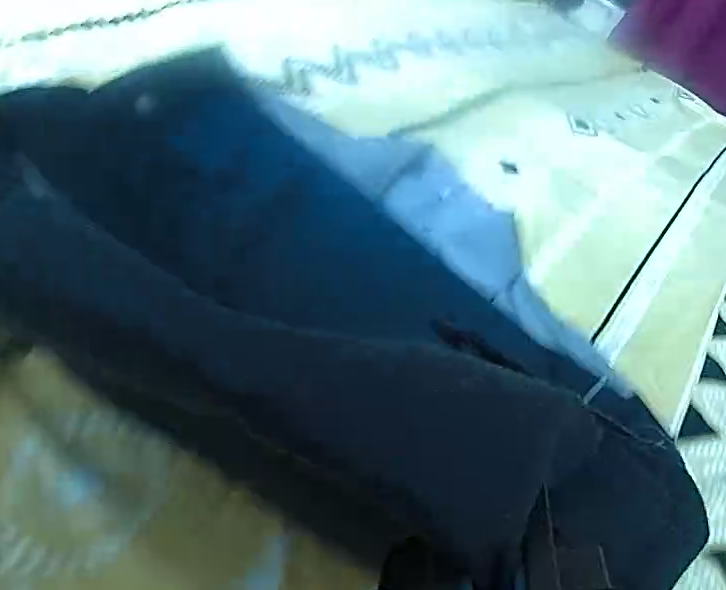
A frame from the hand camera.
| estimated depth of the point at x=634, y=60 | 40.4 inches |
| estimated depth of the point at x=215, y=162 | 15.8 inches |
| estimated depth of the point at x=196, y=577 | 9.3 inches |
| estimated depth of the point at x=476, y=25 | 32.4 inches |
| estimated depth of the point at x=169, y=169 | 15.2 inches |
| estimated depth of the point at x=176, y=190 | 14.8 inches |
